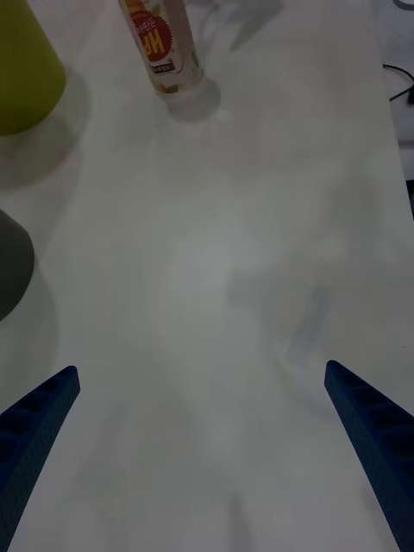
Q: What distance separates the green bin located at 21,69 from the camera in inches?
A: around 17.0 inches
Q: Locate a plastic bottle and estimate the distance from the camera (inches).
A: 169,53, 14.9 inches
